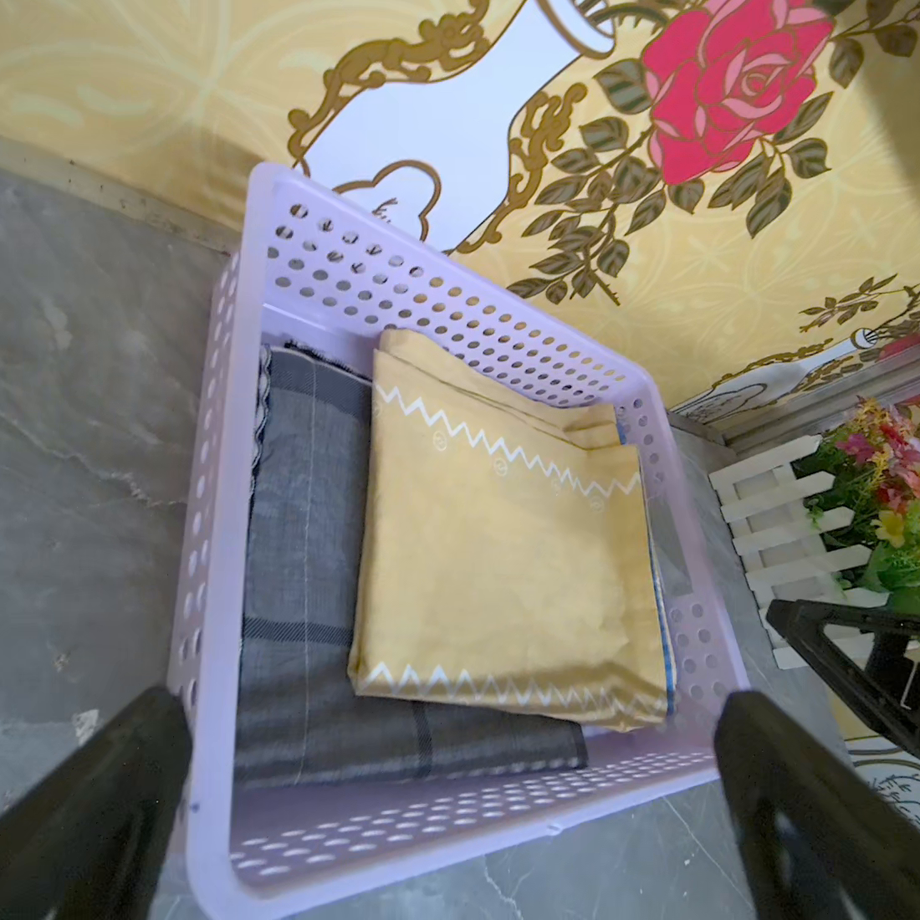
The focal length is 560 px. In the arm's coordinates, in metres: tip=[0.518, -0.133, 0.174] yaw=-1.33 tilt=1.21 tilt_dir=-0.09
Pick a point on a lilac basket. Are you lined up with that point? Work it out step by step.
Lilac basket: pixel (324, 280)
Spot straight below the gripper: (229, 757)
Offset right in the image ≈ 0.022 m
Offset up in the image ≈ 0.217 m
Image right, in the arm's axes = (cos(yaw), sin(yaw)) = (cos(-1.33), sin(-1.33)) = (0.238, -0.971)
Image up, in the arm's axes = (-sin(yaw), cos(yaw)) = (0.971, 0.238)
Move = offset right × image right + offset up × image up = 0.022 × (0.238, -0.971) + 0.217 × (0.971, 0.238) = (0.216, 0.030) m
New position = tip + move = (0.518, -0.133) + (0.216, 0.030) = (0.734, -0.103) m
Distance to move = √(0.216² + 0.030²) = 0.218 m
Lined up (within 0.02 m)? 0.218 ≥ 0.02, so no
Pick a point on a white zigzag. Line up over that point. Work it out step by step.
White zigzag: pixel (586, 698)
Spot straight below the gripper: (229, 757)
Offset right in the image ≈ 0.235 m
Offset up in the image ≈ 0.044 m
Image right, in the arm's axes = (cos(yaw), sin(yaw)) = (cos(-1.33), sin(-1.33)) = (0.238, -0.971)
Image up, in the arm's axes = (-sin(yaw), cos(yaw)) = (0.971, 0.238)
Move = offset right × image right + offset up × image up = 0.235 × (0.238, -0.971) + 0.044 × (0.971, 0.238) = (0.099, -0.218) m
New position = tip + move = (0.518, -0.133) + (0.099, -0.218) = (0.617, -0.351) m
Distance to move = √(0.099² + (-0.218)²) = 0.239 m
Lined up before moving (within 0.02 m)? 0.239 ≥ 0.02, so no
